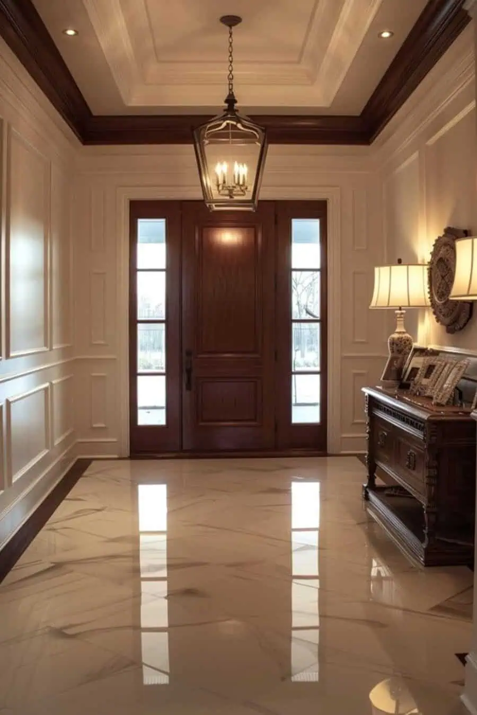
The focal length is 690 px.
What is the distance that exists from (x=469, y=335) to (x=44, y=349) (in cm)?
295

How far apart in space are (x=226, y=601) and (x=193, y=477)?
7.95 feet

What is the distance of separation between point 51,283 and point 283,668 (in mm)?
3635

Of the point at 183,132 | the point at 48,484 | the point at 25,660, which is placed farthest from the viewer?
the point at 183,132

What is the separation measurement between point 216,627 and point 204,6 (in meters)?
3.65

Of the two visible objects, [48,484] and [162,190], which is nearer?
[48,484]

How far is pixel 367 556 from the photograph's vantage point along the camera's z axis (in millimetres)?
3641

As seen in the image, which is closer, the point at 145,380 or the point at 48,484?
the point at 48,484

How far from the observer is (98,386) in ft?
20.5

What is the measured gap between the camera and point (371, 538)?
3934mm

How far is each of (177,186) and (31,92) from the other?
6.53ft

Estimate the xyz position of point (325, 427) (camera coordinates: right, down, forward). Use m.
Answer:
(0.81, 0.65, 6.40)

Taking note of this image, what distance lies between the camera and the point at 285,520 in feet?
14.1

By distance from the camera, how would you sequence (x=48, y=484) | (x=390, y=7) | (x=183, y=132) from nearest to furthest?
(x=390, y=7), (x=48, y=484), (x=183, y=132)

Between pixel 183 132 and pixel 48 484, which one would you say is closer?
pixel 48 484

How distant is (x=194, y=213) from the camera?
6.26 metres

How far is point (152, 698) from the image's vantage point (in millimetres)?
2285

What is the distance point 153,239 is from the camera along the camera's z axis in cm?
628

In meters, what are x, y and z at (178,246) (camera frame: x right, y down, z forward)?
(-0.54, -1.02, 6.25)

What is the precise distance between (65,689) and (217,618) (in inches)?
29.6

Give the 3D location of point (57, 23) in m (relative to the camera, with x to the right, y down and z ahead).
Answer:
(-1.04, -1.93, 3.96)

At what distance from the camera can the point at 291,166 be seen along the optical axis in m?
6.23

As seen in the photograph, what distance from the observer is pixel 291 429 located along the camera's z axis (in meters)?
6.40
